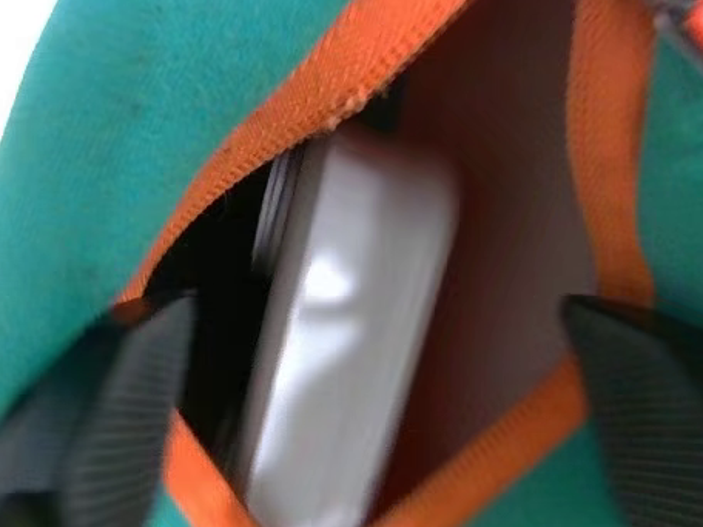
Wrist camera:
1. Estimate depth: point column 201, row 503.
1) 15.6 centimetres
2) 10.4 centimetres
2
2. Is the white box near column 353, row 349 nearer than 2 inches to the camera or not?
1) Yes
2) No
2
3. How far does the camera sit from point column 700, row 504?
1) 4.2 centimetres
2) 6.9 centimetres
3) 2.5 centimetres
2
